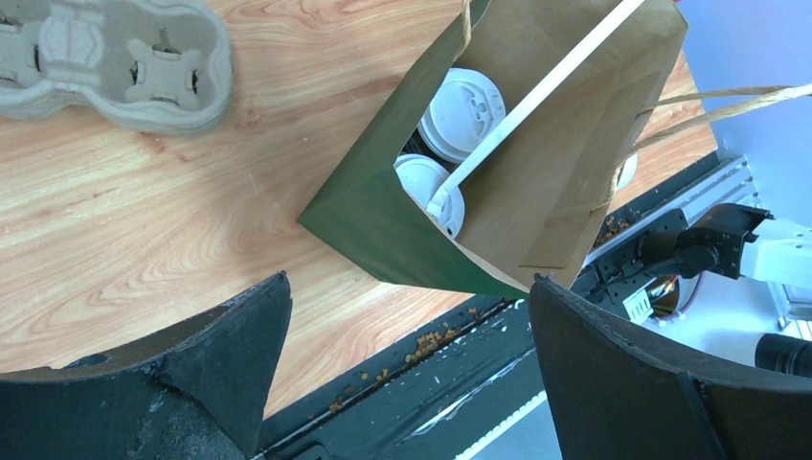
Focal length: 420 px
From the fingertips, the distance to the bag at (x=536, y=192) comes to 17.6 centimetres.
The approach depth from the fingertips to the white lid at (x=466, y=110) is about 24.8 centimetres.
